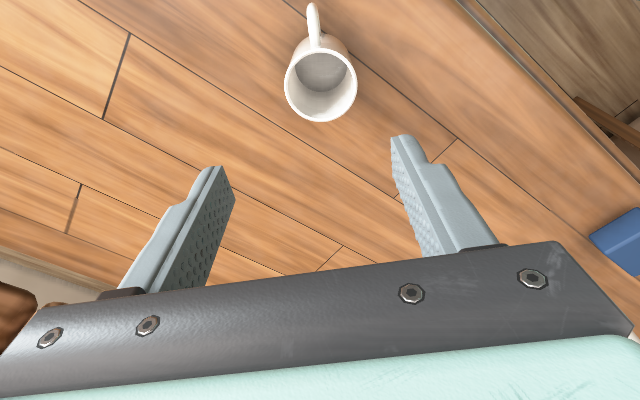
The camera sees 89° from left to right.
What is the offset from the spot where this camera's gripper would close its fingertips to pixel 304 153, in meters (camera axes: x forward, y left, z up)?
(0.359, 0.019, 0.058)

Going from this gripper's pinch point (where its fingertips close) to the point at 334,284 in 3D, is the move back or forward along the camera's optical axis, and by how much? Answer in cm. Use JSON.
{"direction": "back", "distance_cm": 8.8}

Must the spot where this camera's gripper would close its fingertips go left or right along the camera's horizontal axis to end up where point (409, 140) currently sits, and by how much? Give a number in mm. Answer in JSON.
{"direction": "right", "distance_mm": 42}

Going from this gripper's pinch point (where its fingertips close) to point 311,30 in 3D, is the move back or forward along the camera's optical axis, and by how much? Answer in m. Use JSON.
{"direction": "forward", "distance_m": 0.182}

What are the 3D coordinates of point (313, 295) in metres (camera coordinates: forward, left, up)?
(0.062, 0.001, -0.018)

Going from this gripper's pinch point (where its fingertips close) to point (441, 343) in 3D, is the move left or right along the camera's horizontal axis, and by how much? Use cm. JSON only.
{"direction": "right", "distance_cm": 2.4}

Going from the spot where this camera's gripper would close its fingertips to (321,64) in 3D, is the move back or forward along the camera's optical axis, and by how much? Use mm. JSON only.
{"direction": "forward", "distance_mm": 272}

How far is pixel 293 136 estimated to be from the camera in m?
0.49

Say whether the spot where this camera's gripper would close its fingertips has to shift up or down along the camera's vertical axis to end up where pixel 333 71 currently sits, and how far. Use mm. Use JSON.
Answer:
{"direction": "up", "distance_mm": 154}

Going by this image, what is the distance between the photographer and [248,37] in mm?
411

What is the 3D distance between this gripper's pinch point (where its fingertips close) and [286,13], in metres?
0.32

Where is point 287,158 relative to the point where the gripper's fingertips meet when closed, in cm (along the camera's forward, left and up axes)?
(36.4, 4.6, 5.1)

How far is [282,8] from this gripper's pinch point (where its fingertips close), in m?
0.32

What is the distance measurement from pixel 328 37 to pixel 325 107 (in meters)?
0.08

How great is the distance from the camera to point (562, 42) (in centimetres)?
109.1

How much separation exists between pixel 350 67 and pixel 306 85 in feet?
0.36

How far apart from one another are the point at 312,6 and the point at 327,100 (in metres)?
0.11

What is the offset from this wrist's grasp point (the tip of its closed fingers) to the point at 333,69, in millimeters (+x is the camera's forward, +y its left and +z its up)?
(276, -23, 156)

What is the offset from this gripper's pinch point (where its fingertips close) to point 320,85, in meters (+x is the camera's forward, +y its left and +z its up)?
(0.288, -0.006, 0.140)

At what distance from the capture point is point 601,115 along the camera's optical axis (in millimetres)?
1082
